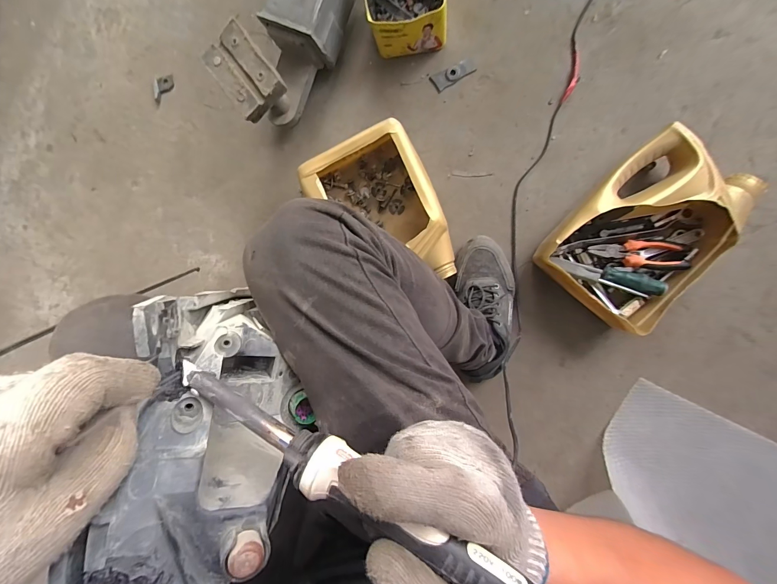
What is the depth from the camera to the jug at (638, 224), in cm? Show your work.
Opposite edges: (752, 175), (608, 325)
Physical size parallel to the image plane: about 34.5 cm
Size in pixels = sqrt((752 - 608)^2 + (325 - 175)^2) = 208 px
Focal length: about 330 px
Distance from the camera = focal length * physical size / size in pixels = 330 * 34.5 / 208 = 54.7 cm
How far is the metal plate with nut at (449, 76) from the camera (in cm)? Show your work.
Opposite edges: (433, 85), (470, 62)
Physical size parallel to the image plane: about 8.2 cm
Size in pixels = sqrt((470 - 433)^2 + (85 - 62)^2) = 44 px
Distance from the camera = focal length * physical size / size in pixels = 330 * 8.2 / 44 = 61.5 cm
